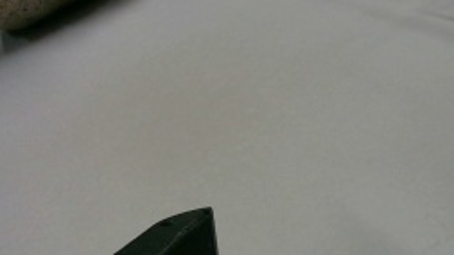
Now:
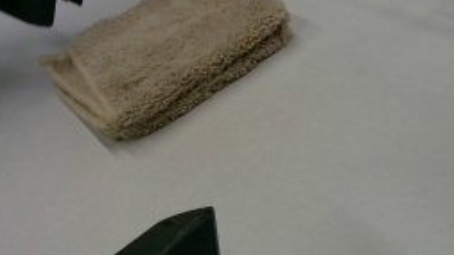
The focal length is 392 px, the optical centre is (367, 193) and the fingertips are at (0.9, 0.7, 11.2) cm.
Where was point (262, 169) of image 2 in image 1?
[250, 166]
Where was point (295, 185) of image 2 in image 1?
[281, 180]
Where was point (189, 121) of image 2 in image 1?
[179, 122]
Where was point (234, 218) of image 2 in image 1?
[223, 212]
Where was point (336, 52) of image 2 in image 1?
[322, 52]
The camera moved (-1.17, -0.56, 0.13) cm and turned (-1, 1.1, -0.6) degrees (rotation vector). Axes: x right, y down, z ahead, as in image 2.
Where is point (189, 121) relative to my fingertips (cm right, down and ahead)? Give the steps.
Match in image 1: (179, 122)
Lens distortion: small
Without the rotation = (179, 122) rotated by (1, -1.1, 0.6) degrees = (170, 112)
Disparity in x = 170 - 189 = -19 px
Pixels from centre = 170 - 367 = -197 px
Depth = (focal length * move right - pixels from centre * move ahead) / disparity = (392 * (-1.17) - (-197) * 0.13) / (-19) = (-458.64 - (-25.61)) / (-19) = -433.03 / (-19) = 22.8 cm
Right of the camera = (x - centre x) * depth / focal length = (189 - 367) * 22.8 / 392 = -10.4 cm
Down from the camera = (y - centre y) * depth / focal length = (121 - 193) * 22.8 / 392 = -4.2 cm
Offset = (right, down, depth) - fingertips = (-10.4, -4.2, 22.8) - (0.9, 0.7, 11.2) = (-11.3, -4.9, 11.6) cm
Is that point where the fingertips would close? no
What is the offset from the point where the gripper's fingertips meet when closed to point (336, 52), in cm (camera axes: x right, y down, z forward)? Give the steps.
Match in image 1: (322, 52)
Lens distortion: small
Without the rotation = (322, 52) rotated by (1, -1.1, 0.6) degrees = (316, 43)
Disparity in x = 316 - 336 = -20 px
Pixels from centre = 316 - 367 = -51 px
Depth = (focal length * move right - pixels from centre * move ahead) / disparity = (392 * (-1.17) - (-51) * 0.13) / (-20) = (-458.64 - (-6.63)) / (-20) = -452.01 / (-20) = 22.6 cm
Right of the camera = (x - centre x) * depth / focal length = (336 - 367) * 22.6 / 392 = -1.8 cm
Down from the camera = (y - centre y) * depth / focal length = (52 - 193) * 22.6 / 392 = -8.1 cm
Offset = (right, down, depth) - fingertips = (-1.8, -8.1, 22.6) - (0.9, 0.7, 11.2) = (-2.7, -8.8, 11.4) cm
Is that point where the fingertips would close? no
